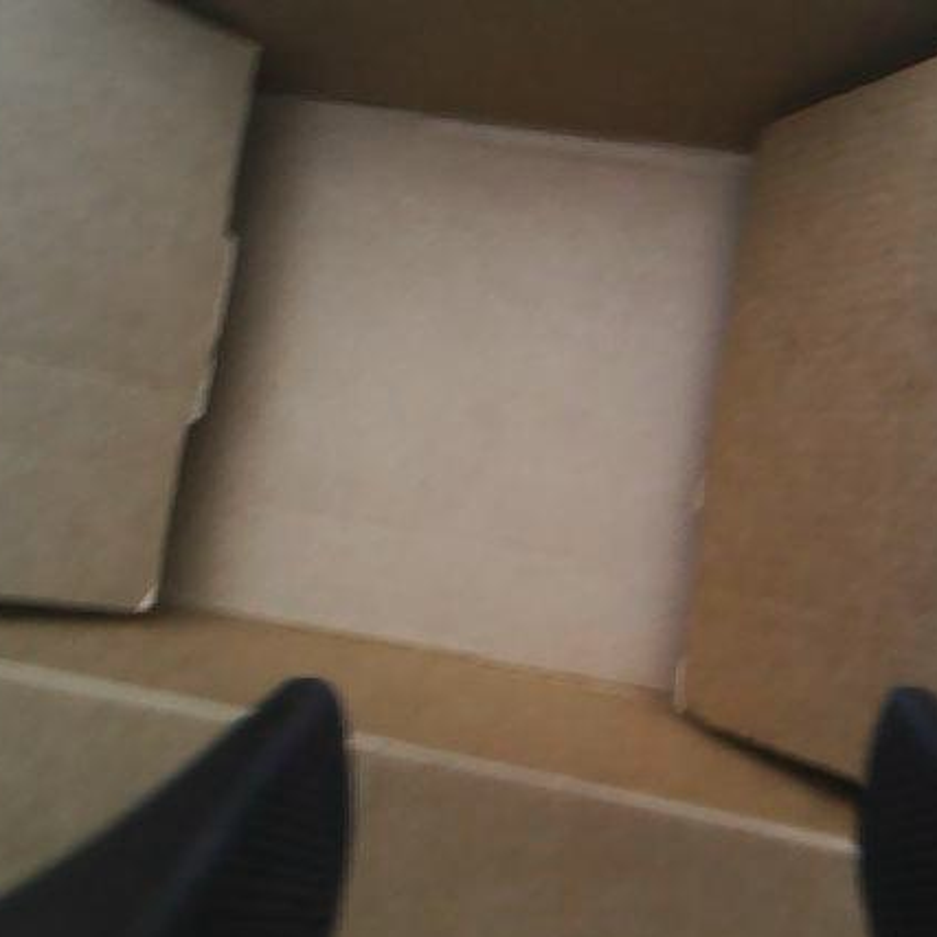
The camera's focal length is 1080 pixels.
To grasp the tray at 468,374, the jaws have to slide left.
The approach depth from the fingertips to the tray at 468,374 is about 24 cm.
